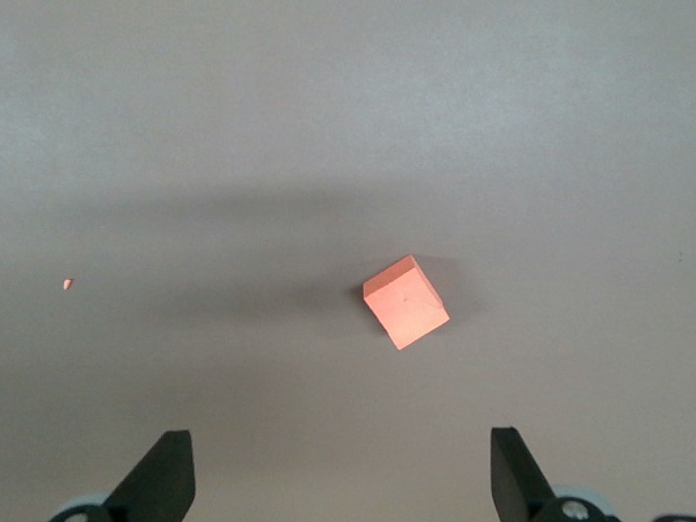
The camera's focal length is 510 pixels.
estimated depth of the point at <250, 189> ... 20.7 inches.
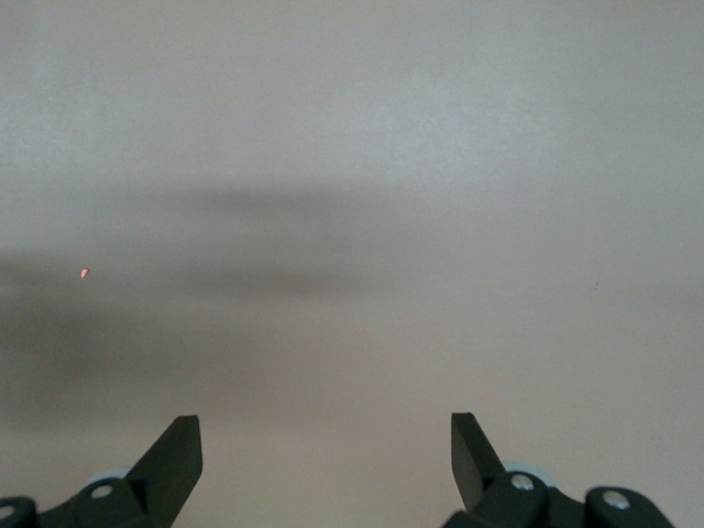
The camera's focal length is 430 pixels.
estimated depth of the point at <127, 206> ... 20.7 inches.
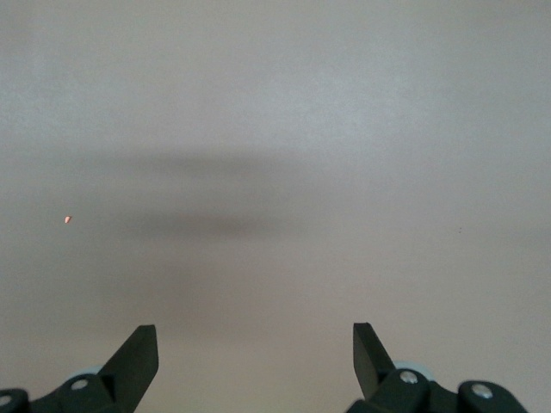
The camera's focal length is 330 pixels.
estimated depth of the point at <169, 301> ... 23.1 inches.
